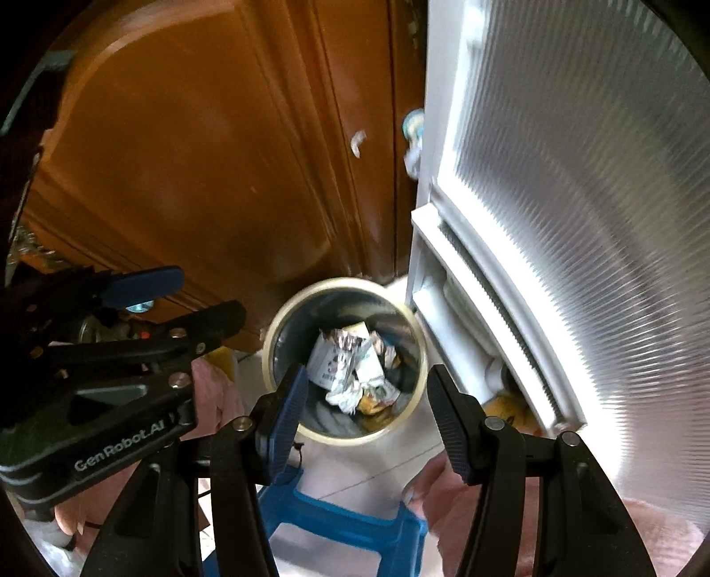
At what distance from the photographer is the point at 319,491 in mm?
508

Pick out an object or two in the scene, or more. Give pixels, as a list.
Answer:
- round metal trash bin [412, 322]
- blue plastic stool [337, 528]
- brown wooden cabinet door [200, 156]
- white ribbed fridge door [577, 178]

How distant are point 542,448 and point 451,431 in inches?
1.25

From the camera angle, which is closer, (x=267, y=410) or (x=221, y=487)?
(x=221, y=487)

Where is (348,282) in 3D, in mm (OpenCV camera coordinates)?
(-27, -27, 411)

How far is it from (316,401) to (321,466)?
18.4 cm

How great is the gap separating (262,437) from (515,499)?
0.227 feet

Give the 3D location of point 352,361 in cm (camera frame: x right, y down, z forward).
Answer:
(-2.6, 11.2, 49.6)

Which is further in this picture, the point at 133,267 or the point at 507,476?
the point at 133,267

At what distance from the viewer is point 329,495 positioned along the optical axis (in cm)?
50.3

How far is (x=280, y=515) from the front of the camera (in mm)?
357

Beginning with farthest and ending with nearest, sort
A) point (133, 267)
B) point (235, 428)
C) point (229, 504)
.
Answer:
point (133, 267) → point (235, 428) → point (229, 504)

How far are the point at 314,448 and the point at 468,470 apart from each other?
57.4cm

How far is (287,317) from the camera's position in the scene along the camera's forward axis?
1.334ft

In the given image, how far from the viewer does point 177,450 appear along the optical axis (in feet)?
0.193

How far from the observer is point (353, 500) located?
49.5 cm

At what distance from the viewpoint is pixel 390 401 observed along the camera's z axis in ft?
1.529

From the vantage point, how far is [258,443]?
0.221 ft
